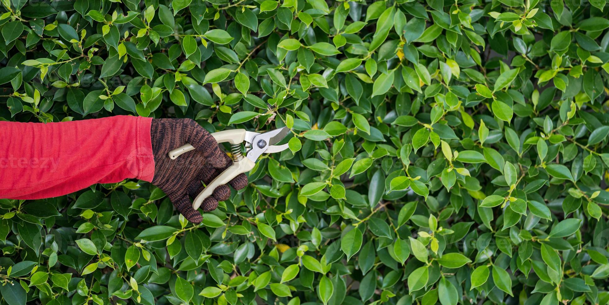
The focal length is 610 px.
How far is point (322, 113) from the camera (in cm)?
114.1
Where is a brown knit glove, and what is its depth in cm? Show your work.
Position in the image: (189, 165)
Edges: (162, 118), (213, 208)
Size in the image = √((213 - 162)² + (208 - 118)²) = 103 px
Physical size ≈ 16.1 cm
Depth = focal length × physical size / size in the image = 610 × 16.1 / 103 = 95.3 cm
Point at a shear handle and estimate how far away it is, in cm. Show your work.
Position in the image: (218, 138)
Edges: (168, 153), (244, 132)
Size in the image = √((244 - 168)² + (153 - 132)²) = 79 px
Physical size ≈ 12.0 cm
Depth = focal length × physical size / size in the image = 610 × 12.0 / 79 = 92.7 cm
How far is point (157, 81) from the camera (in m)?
1.065
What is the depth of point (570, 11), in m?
1.140
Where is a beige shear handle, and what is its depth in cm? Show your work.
Position in the image: (227, 172)
Edges: (192, 208), (244, 129)
Size in the image = √((244 - 192)² + (208 - 129)²) = 95 px
Physical size ≈ 14.4 cm
Depth = focal length × physical size / size in the image = 610 × 14.4 / 95 = 92.5 cm
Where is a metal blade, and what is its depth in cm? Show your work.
Position in the image: (266, 143)
Edges: (246, 156), (288, 128)
Size in the image = √((288 - 246)² + (156 - 128)²) = 50 px
Physical size ≈ 7.8 cm
Depth = focal length × physical size / size in the image = 610 × 7.8 / 50 = 95.2 cm
